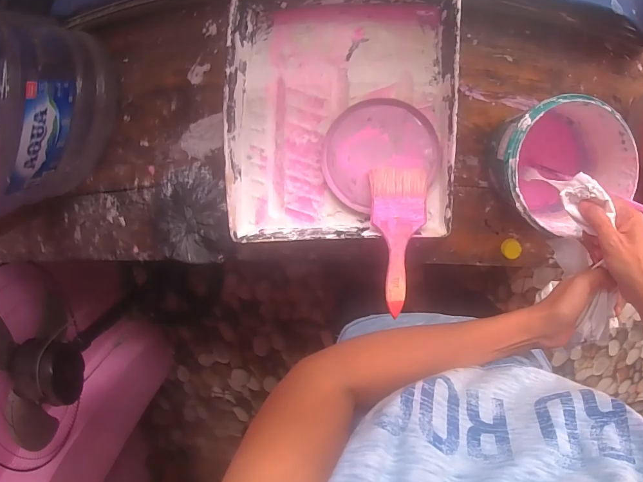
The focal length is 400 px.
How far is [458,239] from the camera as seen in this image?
0.555 meters

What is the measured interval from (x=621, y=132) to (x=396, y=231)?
29.6 cm

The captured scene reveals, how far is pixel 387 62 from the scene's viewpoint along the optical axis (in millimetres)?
481

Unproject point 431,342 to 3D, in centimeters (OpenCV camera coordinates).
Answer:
(9.9, 9.3, 34.4)

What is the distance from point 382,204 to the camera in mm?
481

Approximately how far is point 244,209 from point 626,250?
17.83 inches

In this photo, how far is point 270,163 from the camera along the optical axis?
522 millimetres

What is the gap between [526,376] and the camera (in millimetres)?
263

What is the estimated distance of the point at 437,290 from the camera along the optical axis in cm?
126.3

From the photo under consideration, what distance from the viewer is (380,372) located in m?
0.331

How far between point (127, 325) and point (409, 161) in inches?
47.21

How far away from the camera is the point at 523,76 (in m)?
0.474

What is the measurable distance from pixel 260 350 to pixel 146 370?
461 mm

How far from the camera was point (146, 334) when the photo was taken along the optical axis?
136.7cm

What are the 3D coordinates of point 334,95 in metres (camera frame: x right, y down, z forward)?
(0.007, -0.187, 0.491)

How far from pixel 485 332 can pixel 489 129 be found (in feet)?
0.991

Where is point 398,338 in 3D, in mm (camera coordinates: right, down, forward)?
(69, 90, 350)
